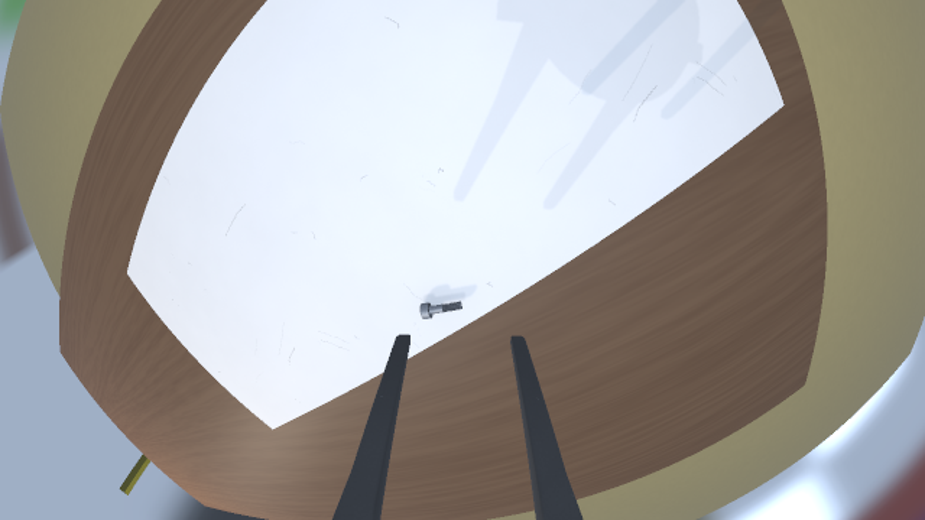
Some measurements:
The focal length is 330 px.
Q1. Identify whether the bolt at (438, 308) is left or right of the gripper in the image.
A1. left

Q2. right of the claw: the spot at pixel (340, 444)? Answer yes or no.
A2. no

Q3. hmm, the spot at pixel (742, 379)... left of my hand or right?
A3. right

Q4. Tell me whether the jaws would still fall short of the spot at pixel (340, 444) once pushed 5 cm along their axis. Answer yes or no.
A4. yes

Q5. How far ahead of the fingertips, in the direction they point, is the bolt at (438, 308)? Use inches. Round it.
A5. 2 in

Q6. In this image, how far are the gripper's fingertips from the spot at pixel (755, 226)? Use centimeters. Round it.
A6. 20 cm

